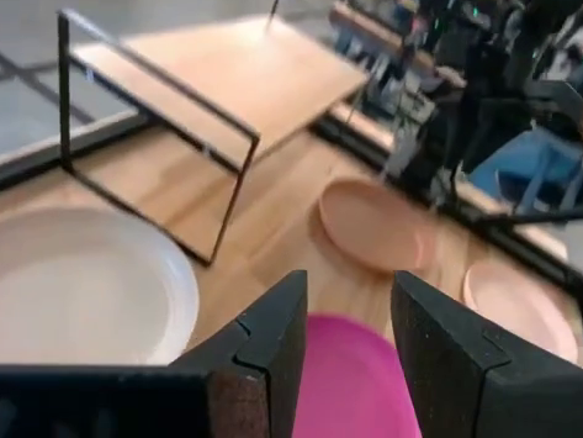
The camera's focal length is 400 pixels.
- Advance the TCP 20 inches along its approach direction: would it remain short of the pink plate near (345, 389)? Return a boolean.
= False
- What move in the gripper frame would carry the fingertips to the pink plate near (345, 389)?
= Right 0.6 inches, down 9.4 inches, forward 8.6 inches
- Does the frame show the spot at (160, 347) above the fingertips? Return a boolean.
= False
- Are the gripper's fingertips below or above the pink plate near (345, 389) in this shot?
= Above
